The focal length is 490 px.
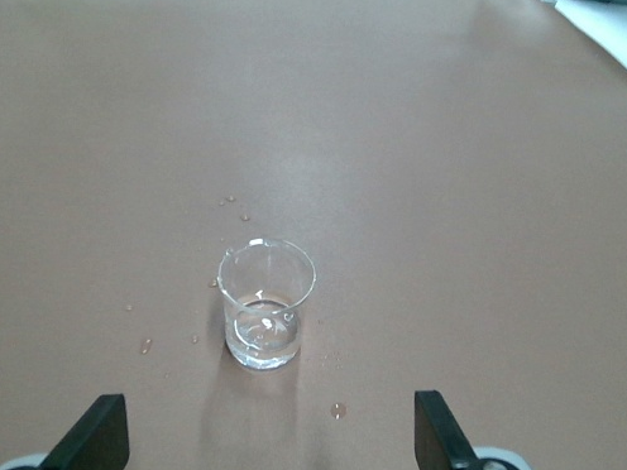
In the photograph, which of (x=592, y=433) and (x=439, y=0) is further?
(x=439, y=0)

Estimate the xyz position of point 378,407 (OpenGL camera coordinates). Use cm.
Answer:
(3.6, -9.5, -27.2)

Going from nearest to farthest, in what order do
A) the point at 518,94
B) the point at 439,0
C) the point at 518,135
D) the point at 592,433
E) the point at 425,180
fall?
the point at 592,433 < the point at 425,180 < the point at 518,135 < the point at 518,94 < the point at 439,0

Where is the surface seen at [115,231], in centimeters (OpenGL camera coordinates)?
(-13.8, 0.2, -33.8)

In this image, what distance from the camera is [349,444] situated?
25.7 cm

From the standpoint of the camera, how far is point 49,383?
0.26m

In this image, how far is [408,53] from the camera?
1.894 ft

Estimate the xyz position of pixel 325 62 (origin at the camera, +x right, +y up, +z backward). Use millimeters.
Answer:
(13, 193, -540)

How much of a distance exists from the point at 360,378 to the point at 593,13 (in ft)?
2.52

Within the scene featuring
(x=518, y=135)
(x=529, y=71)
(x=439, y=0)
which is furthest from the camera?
(x=439, y=0)

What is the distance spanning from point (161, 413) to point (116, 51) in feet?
1.35

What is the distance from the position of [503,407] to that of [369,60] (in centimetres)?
40.8

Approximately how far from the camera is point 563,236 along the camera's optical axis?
38.2cm

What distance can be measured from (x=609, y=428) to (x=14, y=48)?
60.8 cm

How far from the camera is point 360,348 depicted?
29.6 cm

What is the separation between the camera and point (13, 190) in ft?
1.17

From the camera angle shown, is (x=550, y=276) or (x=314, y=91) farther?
(x=314, y=91)

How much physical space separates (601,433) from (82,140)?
0.42 metres

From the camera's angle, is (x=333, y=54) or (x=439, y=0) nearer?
(x=333, y=54)

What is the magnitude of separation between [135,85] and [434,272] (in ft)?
1.10

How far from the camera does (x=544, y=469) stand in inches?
10.17

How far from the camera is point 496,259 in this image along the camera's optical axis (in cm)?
35.8

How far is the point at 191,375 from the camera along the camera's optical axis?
0.27 metres
